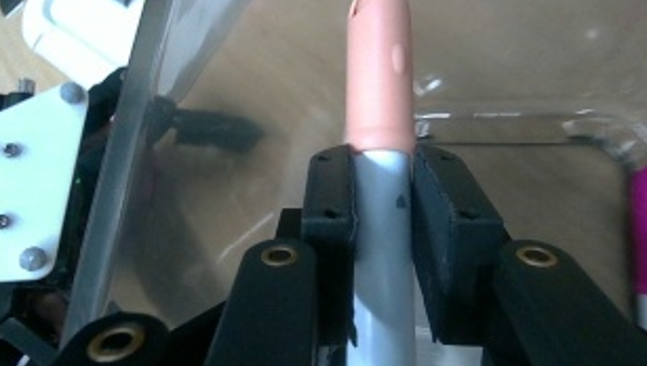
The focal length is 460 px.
When the point at (x=123, y=30) and the point at (x=536, y=261) are compared by distance to the camera, the closer is the point at (x=536, y=261).
Between the point at (x=433, y=7) and the point at (x=144, y=135), the one more in the foreground is the point at (x=144, y=135).
In camera coordinates, the point at (x=511, y=26) has a depth of 210mm.
In the real scene, the point at (x=489, y=95) and the point at (x=123, y=30) are separated by 237mm, point to point.
The z-distance from the camera to the point at (x=489, y=95) is 207mm.
The distance from the camera to the point at (x=525, y=118) is 199mm.
The distance from the point at (x=511, y=26) to the point at (x=144, y=135) is 177mm.
Taking depth into account, the point at (x=525, y=118) and the point at (x=433, y=7) are 75mm apart.
